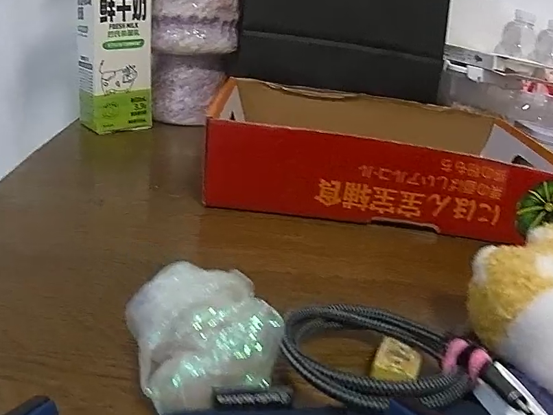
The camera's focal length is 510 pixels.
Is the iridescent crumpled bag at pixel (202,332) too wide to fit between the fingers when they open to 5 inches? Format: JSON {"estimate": false}
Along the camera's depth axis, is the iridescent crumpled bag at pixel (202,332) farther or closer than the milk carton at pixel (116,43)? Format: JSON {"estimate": "closer"}
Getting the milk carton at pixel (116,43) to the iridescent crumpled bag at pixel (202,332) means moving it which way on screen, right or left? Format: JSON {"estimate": "right"}
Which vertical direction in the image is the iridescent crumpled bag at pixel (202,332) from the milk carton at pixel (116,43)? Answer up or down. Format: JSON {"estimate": "down"}
